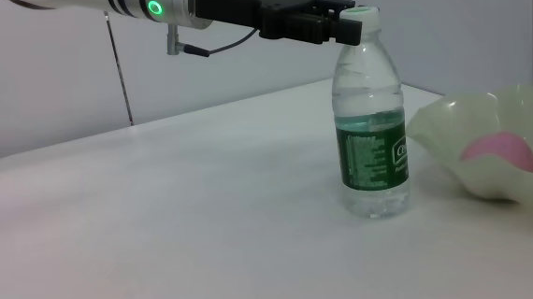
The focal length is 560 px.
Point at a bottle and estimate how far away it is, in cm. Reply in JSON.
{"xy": [367, 85], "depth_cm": 45.9}
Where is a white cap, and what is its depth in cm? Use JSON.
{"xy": [368, 15], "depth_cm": 45.0}
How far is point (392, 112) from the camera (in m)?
0.464
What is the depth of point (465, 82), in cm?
75.5
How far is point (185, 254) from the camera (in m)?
0.474
